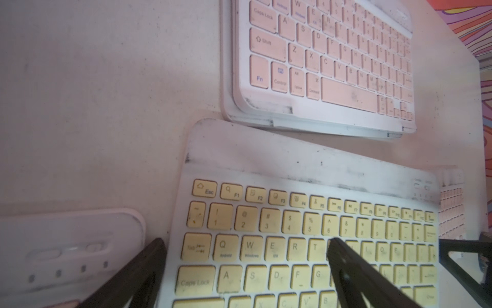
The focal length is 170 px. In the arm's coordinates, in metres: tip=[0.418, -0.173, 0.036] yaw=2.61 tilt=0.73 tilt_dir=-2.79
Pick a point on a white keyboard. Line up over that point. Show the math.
White keyboard: at (272, 193)
Spot straight below the gripper: (238, 241)
Gap right in the image ≈ 0.024 m
Gap up in the image ≈ 0.026 m
Image right, in the arm's axes = (cos(yaw), sin(yaw)) = (cos(2.61), sin(2.61)) = (-0.862, 0.507)
Image up, in the arm's axes = (-sin(yaw), cos(yaw)) = (-0.507, -0.862)
Move = gap right · image right + gap up · image up = 0.024 · (-0.862, 0.507) + 0.026 · (-0.507, -0.862) = (-0.034, -0.010) m
Goal = tip + move = (0.418, -0.173) + (-0.034, -0.010) = (0.384, -0.183) m
Length of the move = √((-0.034)² + (-0.010)²) = 0.035 m
Lined up before moving (within 0.02 m)? 0.035 ≥ 0.02, so no
